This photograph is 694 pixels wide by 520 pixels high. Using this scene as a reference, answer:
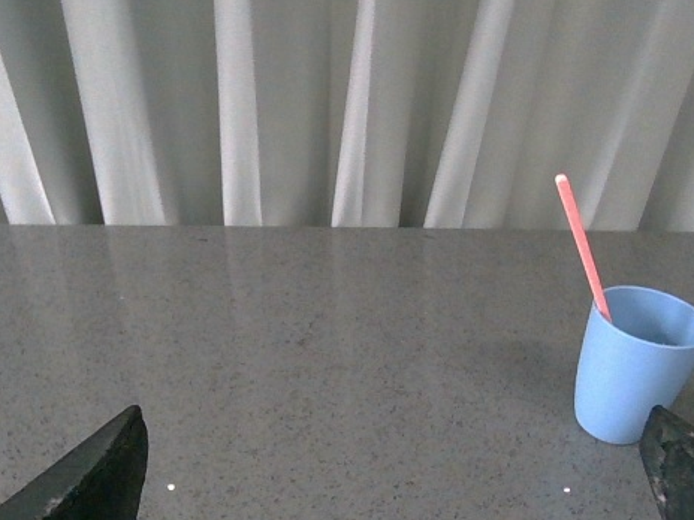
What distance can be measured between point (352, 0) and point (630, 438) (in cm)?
49.2

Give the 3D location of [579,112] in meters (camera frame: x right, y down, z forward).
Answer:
(0.270, -0.170, 0.710)

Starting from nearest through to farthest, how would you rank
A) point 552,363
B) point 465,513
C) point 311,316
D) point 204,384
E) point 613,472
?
point 465,513 < point 613,472 < point 204,384 < point 552,363 < point 311,316

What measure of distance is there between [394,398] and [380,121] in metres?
0.336

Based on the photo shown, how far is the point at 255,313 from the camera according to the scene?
0.578 m

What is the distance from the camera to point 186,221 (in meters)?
0.770

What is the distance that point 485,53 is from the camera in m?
0.637

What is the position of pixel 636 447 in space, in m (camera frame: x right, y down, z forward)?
(0.216, 0.140, 0.439)

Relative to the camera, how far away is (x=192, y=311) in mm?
577

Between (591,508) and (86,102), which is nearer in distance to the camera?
(591,508)

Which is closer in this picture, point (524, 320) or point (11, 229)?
point (524, 320)

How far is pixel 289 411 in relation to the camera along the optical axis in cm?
45.6

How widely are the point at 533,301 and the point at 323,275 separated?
0.221 metres

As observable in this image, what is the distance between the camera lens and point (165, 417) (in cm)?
44.6

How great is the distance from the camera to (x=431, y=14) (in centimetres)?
64.5

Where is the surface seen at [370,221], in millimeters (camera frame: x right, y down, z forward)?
(29, -46, 752)

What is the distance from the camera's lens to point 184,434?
0.431 m

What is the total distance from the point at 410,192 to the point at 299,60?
0.210m

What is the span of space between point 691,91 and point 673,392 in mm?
447

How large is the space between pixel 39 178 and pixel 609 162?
67.0cm

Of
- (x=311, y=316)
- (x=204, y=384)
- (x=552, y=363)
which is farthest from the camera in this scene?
(x=311, y=316)

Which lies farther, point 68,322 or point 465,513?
point 68,322

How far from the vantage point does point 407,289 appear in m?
0.631
